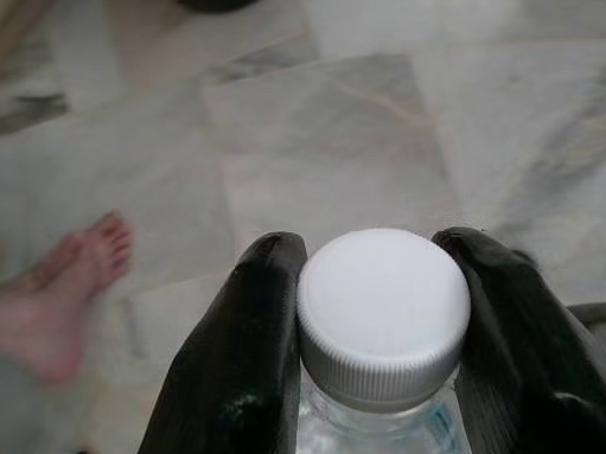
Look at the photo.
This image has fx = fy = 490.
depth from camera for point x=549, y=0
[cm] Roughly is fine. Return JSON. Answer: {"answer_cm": 74}
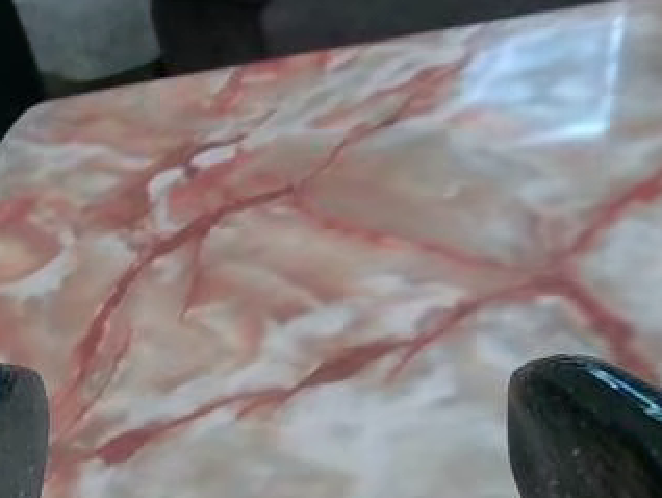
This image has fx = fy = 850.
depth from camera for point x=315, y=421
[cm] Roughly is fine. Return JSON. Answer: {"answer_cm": 31}
